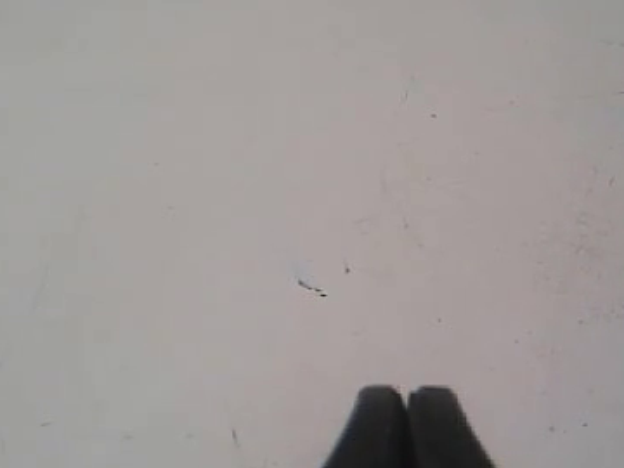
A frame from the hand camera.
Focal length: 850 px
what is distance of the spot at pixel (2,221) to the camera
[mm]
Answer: 354mm.
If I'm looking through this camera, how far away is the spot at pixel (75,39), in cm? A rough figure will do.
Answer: 47cm.
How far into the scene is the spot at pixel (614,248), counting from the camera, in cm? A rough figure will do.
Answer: 33cm.
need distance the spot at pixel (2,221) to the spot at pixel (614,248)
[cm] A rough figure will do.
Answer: 24cm.
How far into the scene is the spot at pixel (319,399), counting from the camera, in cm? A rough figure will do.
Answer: 28cm.
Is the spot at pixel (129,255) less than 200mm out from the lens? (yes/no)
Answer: No.
